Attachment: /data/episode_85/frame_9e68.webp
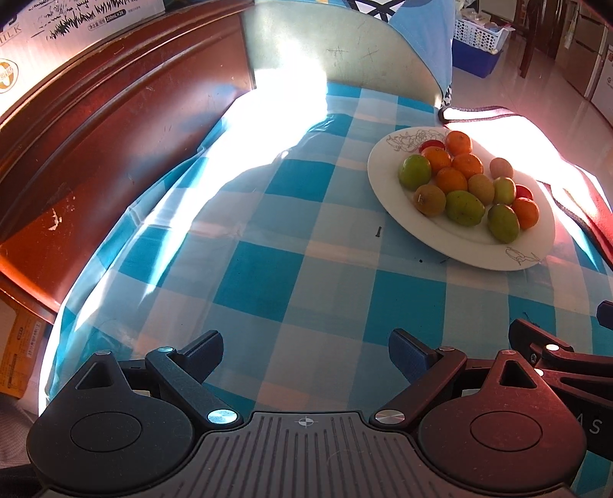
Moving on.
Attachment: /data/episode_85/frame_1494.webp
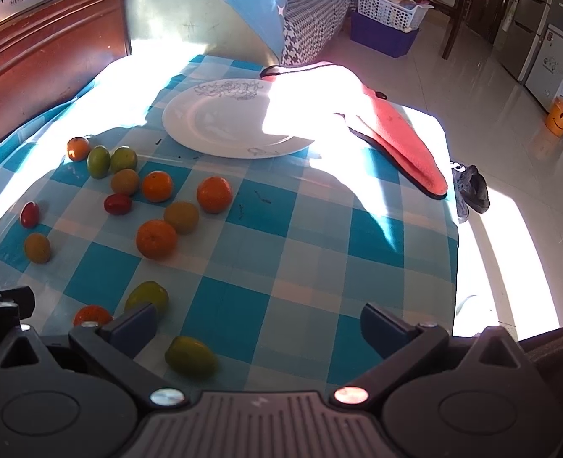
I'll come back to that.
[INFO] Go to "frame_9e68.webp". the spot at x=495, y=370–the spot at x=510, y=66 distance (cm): 257
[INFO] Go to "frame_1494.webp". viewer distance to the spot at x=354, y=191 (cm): 32
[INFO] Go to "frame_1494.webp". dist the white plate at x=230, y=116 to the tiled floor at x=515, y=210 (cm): 104
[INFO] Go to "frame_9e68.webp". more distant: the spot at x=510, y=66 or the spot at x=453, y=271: spot at x=510, y=66
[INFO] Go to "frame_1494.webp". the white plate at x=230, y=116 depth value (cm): 38
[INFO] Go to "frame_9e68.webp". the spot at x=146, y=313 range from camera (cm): 20
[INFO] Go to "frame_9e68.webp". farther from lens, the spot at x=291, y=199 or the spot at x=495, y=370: spot at x=291, y=199
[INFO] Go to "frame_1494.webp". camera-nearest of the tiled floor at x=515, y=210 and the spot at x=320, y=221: spot at x=320, y=221
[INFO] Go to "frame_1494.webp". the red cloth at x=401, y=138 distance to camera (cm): 35
